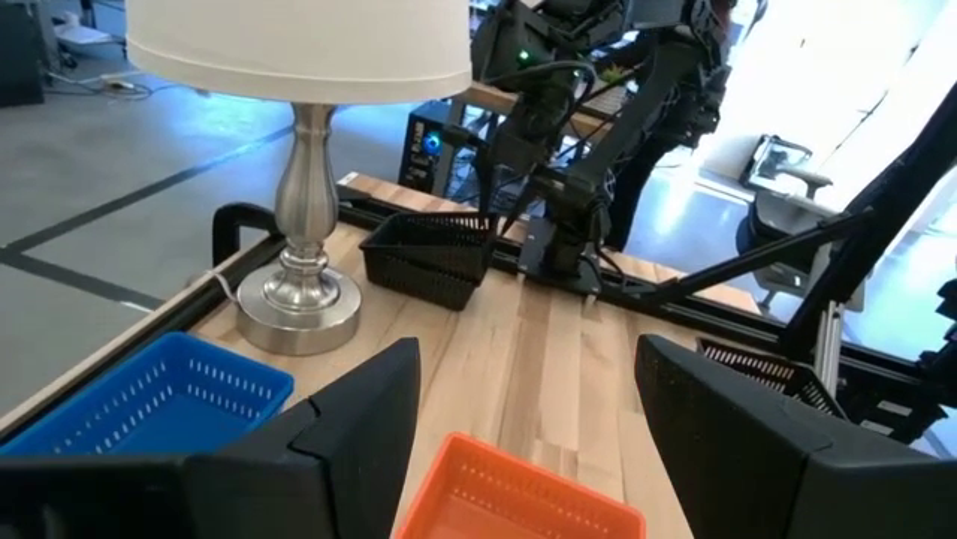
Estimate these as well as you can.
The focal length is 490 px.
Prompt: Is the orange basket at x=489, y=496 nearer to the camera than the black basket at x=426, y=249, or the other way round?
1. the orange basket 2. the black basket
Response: 1. the orange basket

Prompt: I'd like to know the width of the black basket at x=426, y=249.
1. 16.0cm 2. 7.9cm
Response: 1. 16.0cm

